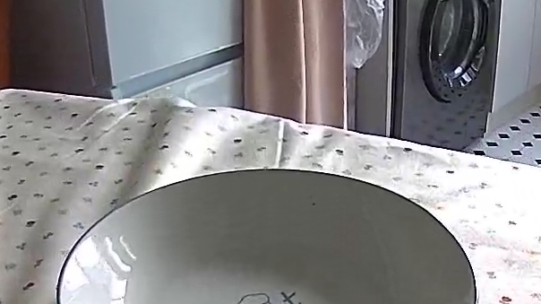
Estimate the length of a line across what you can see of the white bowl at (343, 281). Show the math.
Actual size ≈ 20.6 cm
Edges: (64, 265), (475, 298)
Apparent size = √((475 − 64)² + (298 − 265)²) = 412 px
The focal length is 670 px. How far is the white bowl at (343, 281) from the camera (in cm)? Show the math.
Distance = focal length × actual size / apparent size = 670 × 20.6 / 412 = 33.5 cm
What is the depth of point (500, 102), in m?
2.160
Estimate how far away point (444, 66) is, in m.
1.836
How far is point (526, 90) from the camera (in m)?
2.295
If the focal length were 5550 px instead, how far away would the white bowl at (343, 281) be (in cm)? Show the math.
Distance = focal length × actual size / apparent size = 5550 × 20.6 / 412 = 277.5 cm
